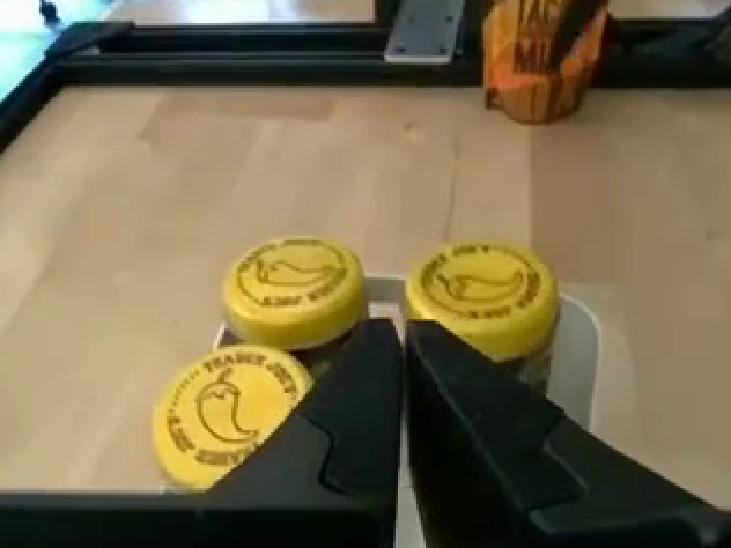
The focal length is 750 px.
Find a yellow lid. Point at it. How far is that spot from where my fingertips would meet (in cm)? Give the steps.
Where the fingertips would meet: pixel (381, 355), depth: about 11.0 cm
Yellow lid: pixel (237, 391), depth: about 21.6 cm
Forward = object depth - fingertip depth = 21.6 - 11.0 = 10.6 cm
Right of the fingertips: about -3.2 cm
Down from the fingertips: about 2.9 cm
Straight-line distance = sqrt(forward^2 + right^2 + down^2) = sqrt(10.6^2 + (-3.2)^2 + 2.9^2) = 11.4 cm
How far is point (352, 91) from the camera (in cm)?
57.2
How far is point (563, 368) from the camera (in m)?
0.28
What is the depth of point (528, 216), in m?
0.44
